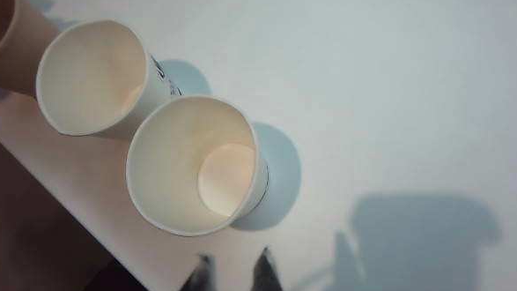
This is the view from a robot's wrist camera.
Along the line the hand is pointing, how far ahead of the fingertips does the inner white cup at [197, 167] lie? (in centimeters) approximately 17 cm
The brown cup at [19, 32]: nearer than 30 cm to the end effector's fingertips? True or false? true
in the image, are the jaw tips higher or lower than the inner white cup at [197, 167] lower
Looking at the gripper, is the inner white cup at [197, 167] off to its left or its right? left
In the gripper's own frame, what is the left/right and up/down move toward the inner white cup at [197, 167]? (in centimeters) left by 5 cm; down by 12 cm
